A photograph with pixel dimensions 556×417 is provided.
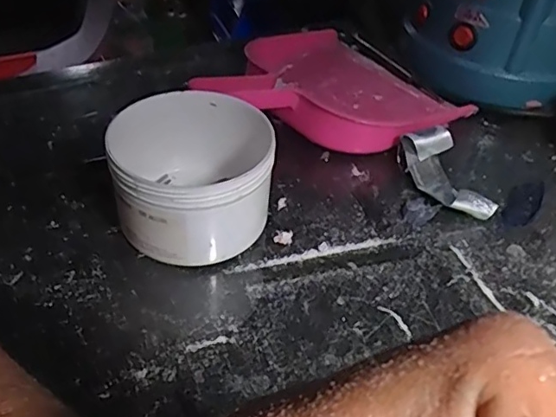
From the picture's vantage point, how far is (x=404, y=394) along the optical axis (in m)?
0.078

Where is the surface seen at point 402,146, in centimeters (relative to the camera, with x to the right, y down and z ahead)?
(8.3, -4.2, 38.0)

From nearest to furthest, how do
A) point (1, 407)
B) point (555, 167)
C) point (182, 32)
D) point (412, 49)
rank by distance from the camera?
point (1, 407) < point (555, 167) < point (412, 49) < point (182, 32)

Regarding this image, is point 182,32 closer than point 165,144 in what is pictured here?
No

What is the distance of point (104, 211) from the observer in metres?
0.337

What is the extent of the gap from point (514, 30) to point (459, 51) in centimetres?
4.1

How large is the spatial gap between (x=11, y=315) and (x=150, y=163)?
0.116 meters

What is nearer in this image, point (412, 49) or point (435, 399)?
point (435, 399)

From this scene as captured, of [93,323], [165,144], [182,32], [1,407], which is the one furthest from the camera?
[182,32]

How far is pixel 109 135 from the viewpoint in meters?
0.291

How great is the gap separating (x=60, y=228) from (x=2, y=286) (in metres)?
0.049

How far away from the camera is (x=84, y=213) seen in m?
0.334

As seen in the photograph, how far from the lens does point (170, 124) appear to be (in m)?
0.329

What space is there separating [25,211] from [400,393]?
30.8cm

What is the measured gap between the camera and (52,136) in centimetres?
38.3

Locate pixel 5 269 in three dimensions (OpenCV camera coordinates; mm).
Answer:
(-150, 34, 295)

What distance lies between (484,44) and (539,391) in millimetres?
400

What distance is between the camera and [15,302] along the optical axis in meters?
0.277

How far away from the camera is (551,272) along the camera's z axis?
326 mm

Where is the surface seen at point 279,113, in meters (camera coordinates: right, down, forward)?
(0.001, -0.067, 0.392)

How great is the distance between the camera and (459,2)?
42.1cm

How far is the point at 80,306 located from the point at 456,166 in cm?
26.4

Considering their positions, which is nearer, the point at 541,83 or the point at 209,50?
the point at 541,83
